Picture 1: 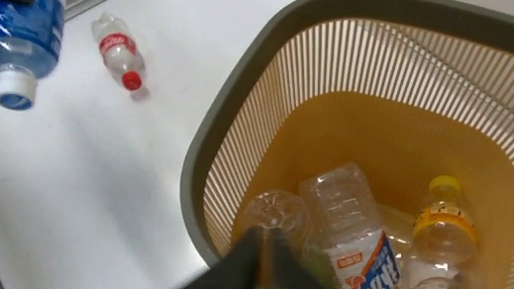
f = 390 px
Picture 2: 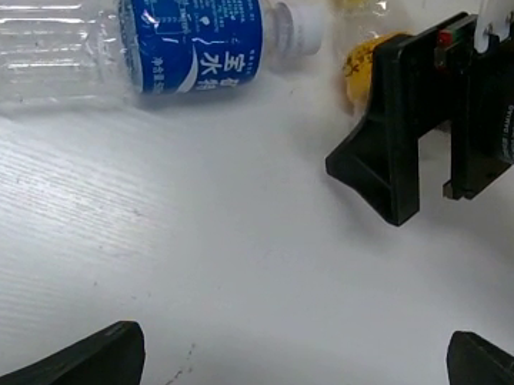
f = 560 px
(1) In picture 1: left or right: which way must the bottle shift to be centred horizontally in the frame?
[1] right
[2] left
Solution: 1
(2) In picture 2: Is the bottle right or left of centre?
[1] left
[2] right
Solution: 1
